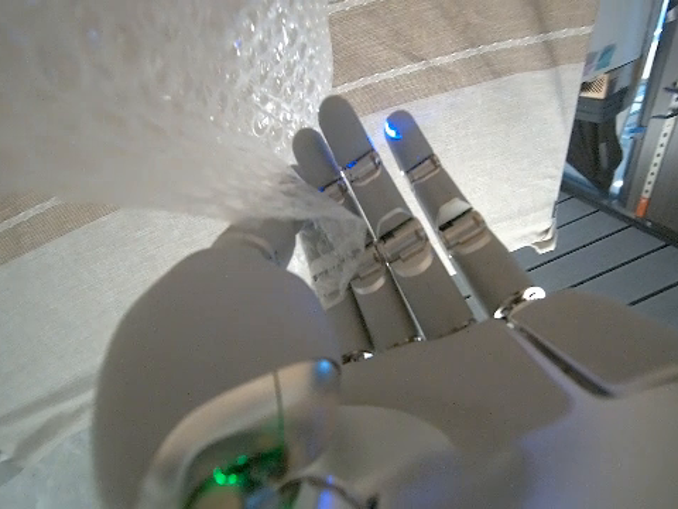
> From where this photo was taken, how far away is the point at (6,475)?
Roughly 81.4 centimetres from the viewpoint.
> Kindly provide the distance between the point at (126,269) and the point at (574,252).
194.5 centimetres
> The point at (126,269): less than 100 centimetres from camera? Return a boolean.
True
